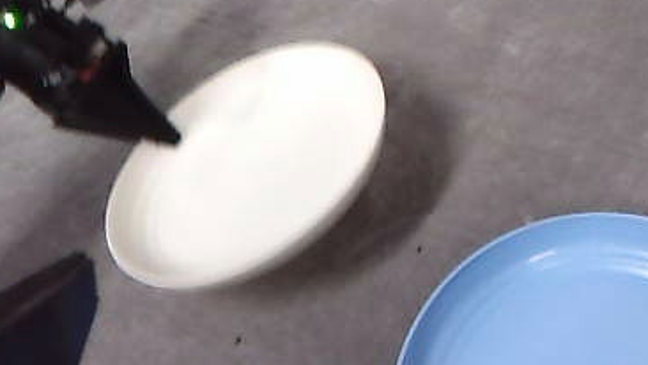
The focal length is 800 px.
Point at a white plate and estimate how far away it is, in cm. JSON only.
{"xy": [273, 156], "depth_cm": 53.5}
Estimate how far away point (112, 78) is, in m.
0.526
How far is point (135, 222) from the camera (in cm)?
51.7
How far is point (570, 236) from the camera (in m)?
0.432
